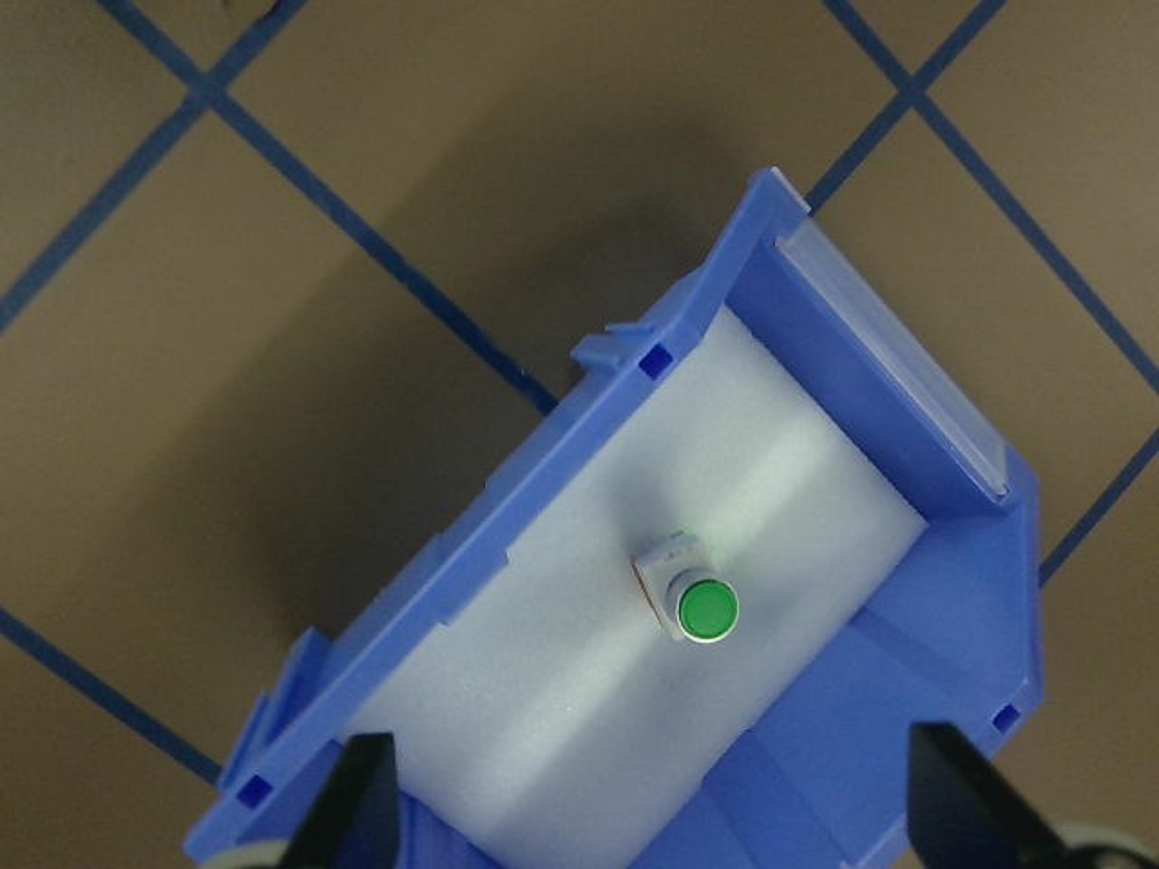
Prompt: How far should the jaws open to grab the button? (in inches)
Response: 1.1 inches

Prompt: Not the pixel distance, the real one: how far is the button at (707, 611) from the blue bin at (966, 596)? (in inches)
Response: 4.7 inches

